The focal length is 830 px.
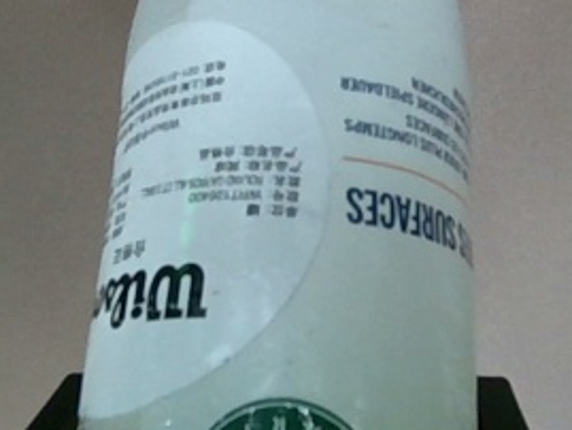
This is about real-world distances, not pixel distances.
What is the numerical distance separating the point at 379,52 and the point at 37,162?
0.182m

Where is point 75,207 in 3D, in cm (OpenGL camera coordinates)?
(-7.5, 0.3, -30.2)

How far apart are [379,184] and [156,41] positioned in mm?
50

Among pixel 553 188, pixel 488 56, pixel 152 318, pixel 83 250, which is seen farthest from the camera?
pixel 83 250

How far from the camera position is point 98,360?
132mm

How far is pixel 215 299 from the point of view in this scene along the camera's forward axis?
0.398 ft

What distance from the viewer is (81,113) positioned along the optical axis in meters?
0.275

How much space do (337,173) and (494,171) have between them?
0.169 metres

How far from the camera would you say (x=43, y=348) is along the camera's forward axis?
35.1 centimetres

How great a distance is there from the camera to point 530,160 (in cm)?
27.9

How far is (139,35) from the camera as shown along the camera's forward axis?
15.7 cm

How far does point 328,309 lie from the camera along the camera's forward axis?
4.72 inches

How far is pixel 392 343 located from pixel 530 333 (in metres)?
0.230

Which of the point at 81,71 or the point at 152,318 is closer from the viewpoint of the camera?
the point at 152,318

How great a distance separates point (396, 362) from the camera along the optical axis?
12.1 centimetres

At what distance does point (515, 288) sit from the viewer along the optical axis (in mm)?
318

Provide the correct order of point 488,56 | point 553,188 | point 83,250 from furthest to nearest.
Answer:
point 83,250
point 553,188
point 488,56

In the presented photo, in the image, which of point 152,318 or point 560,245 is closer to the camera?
point 152,318

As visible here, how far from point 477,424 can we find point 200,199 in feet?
0.199

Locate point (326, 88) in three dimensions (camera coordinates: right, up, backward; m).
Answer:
(0.007, 0.021, -0.132)

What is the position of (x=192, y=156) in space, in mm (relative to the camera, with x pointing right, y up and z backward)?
(-15, 9, -130)

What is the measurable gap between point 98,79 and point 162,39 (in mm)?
126

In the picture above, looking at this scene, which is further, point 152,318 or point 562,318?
point 562,318
